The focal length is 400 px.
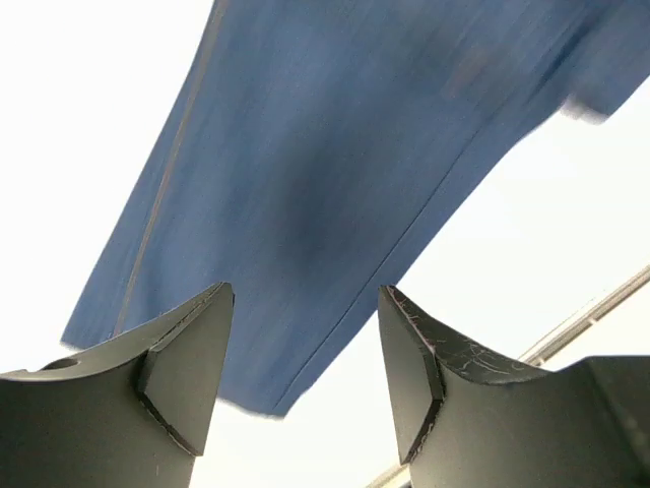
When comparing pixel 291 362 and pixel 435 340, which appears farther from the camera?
pixel 291 362

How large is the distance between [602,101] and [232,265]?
23.0 centimetres

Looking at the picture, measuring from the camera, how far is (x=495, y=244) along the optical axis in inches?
10.53

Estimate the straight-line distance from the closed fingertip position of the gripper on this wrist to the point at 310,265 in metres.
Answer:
0.10

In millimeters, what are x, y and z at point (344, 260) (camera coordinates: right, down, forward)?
(17, 8, 251)

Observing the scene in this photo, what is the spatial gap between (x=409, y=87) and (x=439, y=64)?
1.8cm

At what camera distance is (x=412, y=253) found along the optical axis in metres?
0.26

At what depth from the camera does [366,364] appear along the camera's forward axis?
0.31 m

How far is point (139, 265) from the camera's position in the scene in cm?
24.3

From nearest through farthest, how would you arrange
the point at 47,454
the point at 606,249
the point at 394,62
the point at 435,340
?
the point at 47,454 → the point at 435,340 → the point at 394,62 → the point at 606,249

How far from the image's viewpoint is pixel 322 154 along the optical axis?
0.22m

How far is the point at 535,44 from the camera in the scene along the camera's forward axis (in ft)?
0.65

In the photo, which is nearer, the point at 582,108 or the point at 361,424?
the point at 582,108

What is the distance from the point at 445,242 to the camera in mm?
261

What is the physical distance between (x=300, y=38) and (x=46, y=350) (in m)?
0.26

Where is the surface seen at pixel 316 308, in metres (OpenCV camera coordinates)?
(-0.001, 0.040, 0.264)

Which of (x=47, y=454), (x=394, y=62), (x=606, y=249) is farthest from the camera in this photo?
(x=606, y=249)

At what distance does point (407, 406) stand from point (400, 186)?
0.508 feet

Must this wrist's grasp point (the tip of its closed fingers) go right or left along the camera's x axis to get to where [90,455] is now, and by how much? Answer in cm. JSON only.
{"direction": "left", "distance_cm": 3.2}

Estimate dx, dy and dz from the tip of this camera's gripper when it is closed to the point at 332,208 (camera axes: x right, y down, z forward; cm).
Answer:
(1.4, -4.0, 8.5)

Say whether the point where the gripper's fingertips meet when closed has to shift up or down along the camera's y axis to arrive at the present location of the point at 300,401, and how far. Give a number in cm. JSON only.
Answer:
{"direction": "down", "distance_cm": 10.7}

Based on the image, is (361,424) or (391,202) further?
(361,424)

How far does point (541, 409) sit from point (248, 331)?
0.24 meters

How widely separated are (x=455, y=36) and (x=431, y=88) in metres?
0.03

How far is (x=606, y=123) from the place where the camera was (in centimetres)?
23.3

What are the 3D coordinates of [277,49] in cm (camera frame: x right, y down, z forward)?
(-1.9, -9.6, 19.3)

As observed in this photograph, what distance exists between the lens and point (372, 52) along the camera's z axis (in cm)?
19.6
